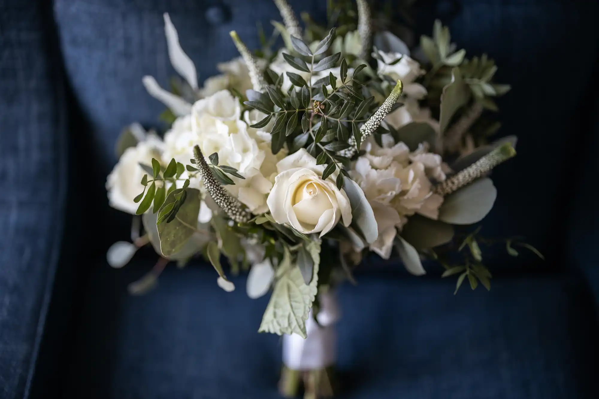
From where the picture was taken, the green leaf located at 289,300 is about 43.2 centimetres away.
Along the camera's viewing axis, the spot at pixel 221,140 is 41.1 centimetres out.
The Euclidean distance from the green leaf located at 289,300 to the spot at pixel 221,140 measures 11.9 centimetres.
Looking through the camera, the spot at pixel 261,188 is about 40.7 centimetres away.
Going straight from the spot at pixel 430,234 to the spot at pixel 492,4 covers 23.7 centimetres.
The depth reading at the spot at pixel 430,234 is 44.7 centimetres.
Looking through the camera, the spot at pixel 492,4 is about 55.2 centimetres away.
